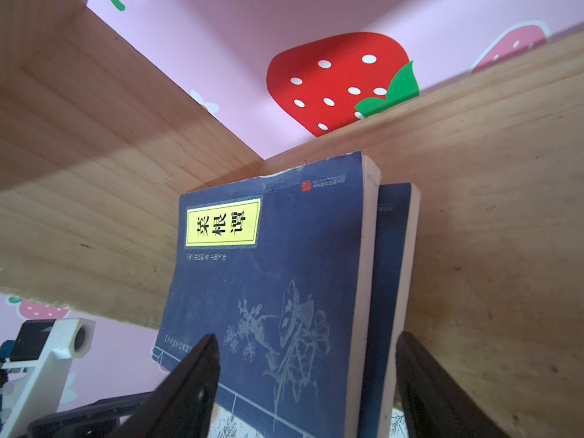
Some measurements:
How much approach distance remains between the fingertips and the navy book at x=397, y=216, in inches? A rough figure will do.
about 2 in
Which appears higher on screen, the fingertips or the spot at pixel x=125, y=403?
the fingertips
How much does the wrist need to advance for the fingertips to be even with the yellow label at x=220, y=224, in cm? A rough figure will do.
about 10 cm
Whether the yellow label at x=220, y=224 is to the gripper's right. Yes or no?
no
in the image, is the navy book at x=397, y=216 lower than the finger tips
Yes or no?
no
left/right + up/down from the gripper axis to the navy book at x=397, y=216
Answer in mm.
right: 43 mm, up: 26 mm
